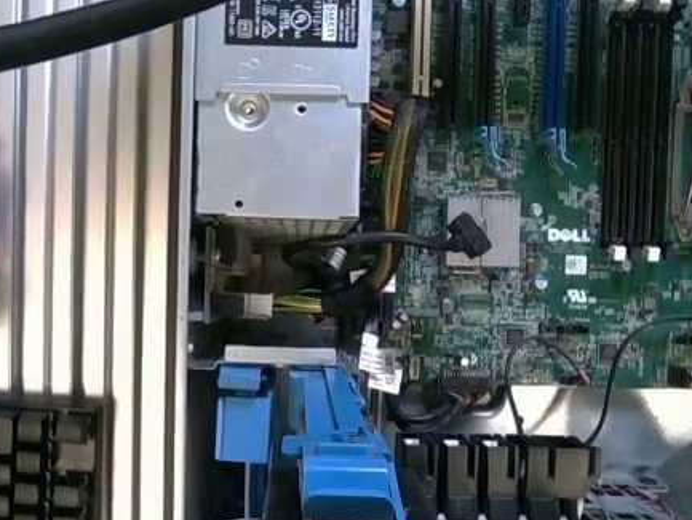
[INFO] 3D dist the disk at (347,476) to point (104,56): 37.0 centimeters
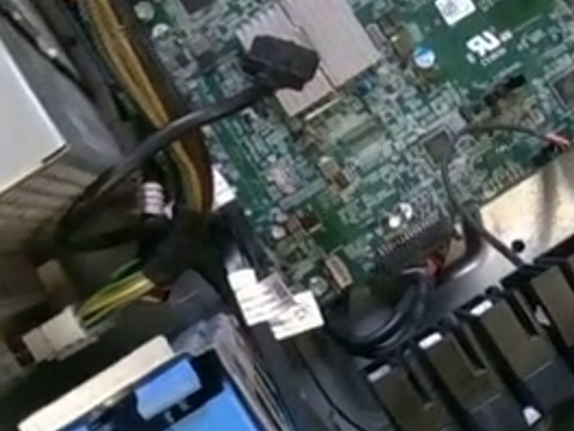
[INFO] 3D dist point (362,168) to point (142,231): 9.4 centimeters
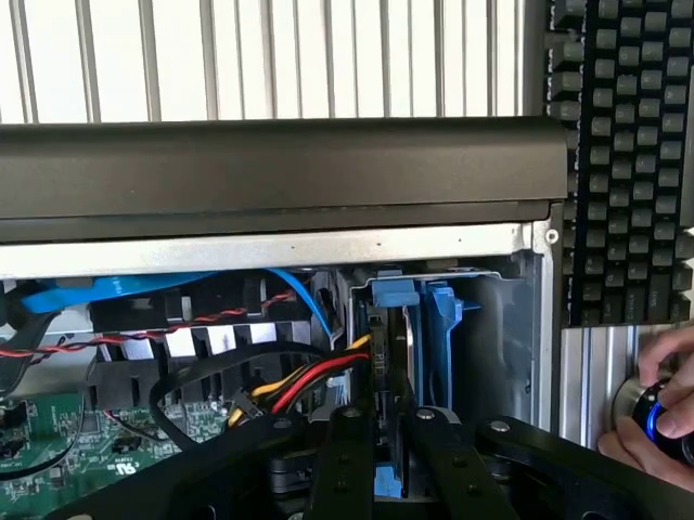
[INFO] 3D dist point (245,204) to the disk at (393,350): 8.0 centimeters
